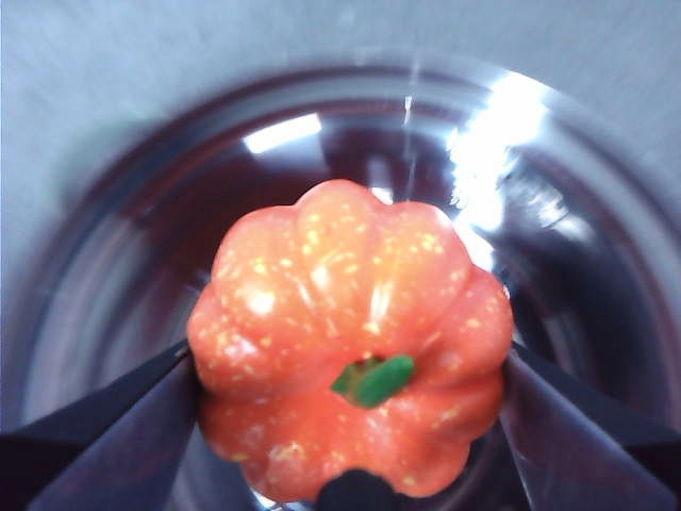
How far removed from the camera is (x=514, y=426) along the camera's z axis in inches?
4.84

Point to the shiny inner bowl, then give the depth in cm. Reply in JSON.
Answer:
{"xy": [510, 193], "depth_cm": 21.0}

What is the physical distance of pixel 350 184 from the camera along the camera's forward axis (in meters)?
0.120

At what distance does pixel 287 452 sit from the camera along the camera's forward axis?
0.108m

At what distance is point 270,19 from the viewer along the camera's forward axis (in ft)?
1.357

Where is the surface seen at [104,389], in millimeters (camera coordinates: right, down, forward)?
(-48, 27, 95)

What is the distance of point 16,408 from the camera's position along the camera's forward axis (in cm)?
16.5

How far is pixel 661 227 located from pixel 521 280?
69 millimetres

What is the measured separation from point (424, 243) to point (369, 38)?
33.6cm

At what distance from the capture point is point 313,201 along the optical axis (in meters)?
0.116

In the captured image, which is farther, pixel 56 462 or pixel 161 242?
pixel 161 242

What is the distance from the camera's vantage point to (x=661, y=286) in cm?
16.6

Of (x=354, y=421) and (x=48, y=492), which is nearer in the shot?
(x=48, y=492)

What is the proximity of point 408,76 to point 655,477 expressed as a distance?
0.563ft

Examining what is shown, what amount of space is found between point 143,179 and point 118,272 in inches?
1.61

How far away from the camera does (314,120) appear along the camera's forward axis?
0.682 ft

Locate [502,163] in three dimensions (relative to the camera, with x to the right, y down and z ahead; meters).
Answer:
(0.066, -0.039, 0.205)

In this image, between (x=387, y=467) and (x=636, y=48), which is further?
(x=636, y=48)
